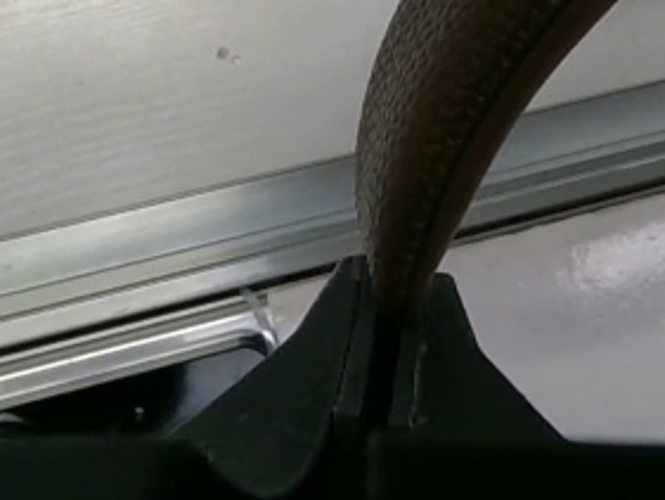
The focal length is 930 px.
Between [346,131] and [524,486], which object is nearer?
[524,486]

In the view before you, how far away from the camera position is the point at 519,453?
0.112ft

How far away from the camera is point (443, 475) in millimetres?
34

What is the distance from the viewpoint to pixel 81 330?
350mm

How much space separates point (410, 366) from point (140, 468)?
6.4 centimetres

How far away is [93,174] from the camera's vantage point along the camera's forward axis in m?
0.33

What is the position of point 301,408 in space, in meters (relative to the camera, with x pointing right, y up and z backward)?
(-0.003, -0.015, -0.089)

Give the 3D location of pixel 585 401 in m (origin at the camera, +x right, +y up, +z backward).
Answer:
(0.101, -0.060, -0.366)

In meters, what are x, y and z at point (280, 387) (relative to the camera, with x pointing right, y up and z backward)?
(-0.005, -0.014, -0.095)

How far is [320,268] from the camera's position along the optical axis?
0.35 m

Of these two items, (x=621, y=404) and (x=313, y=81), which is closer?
(x=313, y=81)

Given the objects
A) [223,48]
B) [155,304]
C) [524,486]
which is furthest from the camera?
[155,304]

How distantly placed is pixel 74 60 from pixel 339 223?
0.11 m

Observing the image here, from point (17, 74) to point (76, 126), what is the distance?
0.084 feet

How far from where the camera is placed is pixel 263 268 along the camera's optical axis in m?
0.35

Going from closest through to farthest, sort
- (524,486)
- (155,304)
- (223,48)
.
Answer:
(524,486) → (223,48) → (155,304)

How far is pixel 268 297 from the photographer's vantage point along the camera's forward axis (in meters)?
0.34

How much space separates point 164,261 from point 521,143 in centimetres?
13.9

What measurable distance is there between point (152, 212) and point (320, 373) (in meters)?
0.25

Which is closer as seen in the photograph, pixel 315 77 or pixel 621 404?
pixel 315 77

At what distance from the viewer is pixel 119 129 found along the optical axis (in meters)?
0.33

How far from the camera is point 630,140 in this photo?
1.153ft
